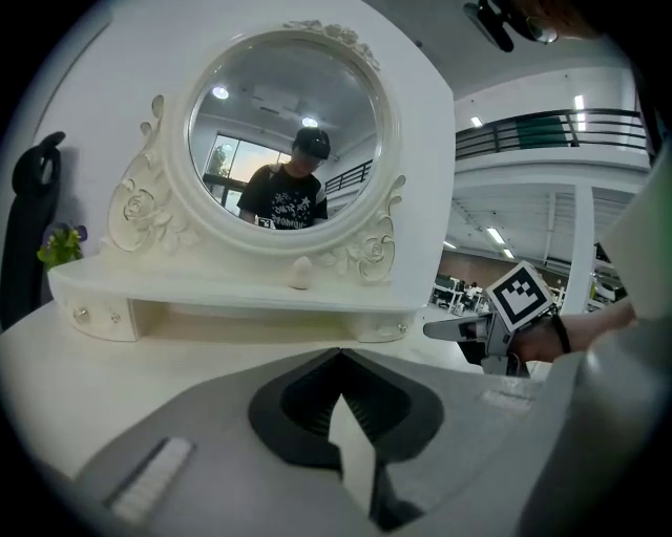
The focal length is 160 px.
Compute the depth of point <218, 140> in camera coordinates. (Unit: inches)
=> About 8.5 inches.
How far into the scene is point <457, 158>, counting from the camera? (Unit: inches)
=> That's 62.6 inches.
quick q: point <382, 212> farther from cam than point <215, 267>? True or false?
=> True
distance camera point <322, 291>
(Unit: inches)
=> Maybe 12.0 inches.
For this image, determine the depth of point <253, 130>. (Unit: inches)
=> Close to 9.6 inches.
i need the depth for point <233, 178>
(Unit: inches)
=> Around 10.0 inches.
